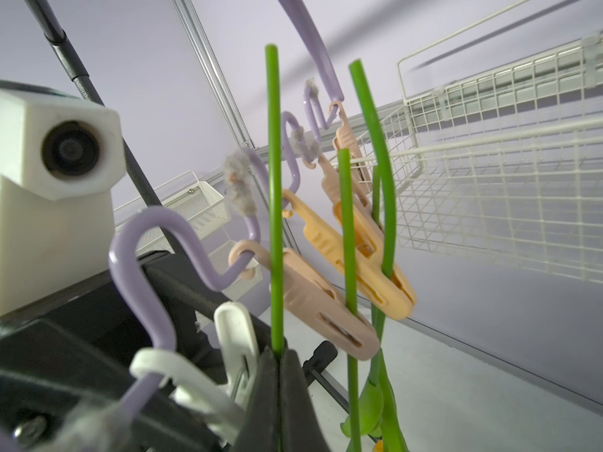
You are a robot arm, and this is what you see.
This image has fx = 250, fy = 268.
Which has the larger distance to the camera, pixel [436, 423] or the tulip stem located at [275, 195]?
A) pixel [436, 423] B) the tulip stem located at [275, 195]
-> A
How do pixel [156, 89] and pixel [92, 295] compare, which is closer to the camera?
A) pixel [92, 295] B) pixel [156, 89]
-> A
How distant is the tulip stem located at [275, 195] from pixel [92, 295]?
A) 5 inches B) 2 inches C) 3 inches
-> C
